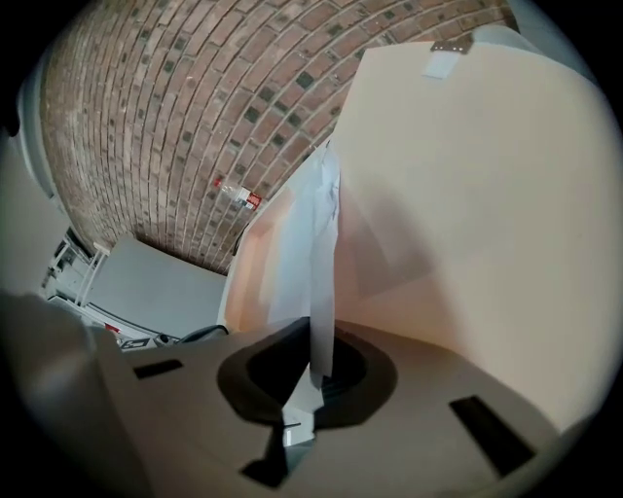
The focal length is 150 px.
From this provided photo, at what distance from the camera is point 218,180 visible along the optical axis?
471 mm

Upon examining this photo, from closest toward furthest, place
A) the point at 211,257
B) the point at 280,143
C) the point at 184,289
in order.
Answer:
the point at 280,143
the point at 184,289
the point at 211,257

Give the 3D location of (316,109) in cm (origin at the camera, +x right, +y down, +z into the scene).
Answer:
(2.0, -41.8, 35.1)

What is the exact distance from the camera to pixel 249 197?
1.742 ft

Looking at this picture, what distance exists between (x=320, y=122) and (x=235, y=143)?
295mm

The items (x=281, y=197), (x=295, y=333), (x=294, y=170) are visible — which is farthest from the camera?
(x=294, y=170)

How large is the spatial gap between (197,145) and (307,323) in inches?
25.51

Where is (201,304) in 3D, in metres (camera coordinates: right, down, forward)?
(-0.696, 0.379, 0.779)

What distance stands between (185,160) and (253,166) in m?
0.284

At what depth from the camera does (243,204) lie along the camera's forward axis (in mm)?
543

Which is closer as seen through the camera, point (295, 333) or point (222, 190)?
point (295, 333)

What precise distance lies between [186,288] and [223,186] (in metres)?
0.732

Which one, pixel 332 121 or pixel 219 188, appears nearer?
pixel 332 121

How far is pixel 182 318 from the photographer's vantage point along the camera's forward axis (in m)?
0.655

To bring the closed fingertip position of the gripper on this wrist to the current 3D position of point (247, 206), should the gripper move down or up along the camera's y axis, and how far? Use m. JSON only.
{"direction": "up", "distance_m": 0.212}

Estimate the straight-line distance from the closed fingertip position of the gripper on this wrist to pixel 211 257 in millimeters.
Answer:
1072

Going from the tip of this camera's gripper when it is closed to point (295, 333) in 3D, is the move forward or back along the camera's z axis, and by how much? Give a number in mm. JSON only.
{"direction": "back", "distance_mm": 21}

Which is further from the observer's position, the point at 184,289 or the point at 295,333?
the point at 184,289

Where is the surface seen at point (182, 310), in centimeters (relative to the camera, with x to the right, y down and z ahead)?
(-77.2, 39.1, 67.6)

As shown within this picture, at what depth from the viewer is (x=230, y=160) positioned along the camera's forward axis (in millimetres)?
454

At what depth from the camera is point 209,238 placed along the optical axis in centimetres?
77.5

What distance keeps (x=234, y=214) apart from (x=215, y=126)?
15.43 inches

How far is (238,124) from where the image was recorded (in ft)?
1.189

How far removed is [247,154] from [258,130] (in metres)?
0.092

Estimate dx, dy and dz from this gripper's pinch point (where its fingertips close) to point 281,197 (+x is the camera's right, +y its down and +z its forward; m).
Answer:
(-0.057, -0.160, 0.207)

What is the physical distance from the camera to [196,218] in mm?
647

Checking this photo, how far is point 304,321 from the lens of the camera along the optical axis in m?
0.098
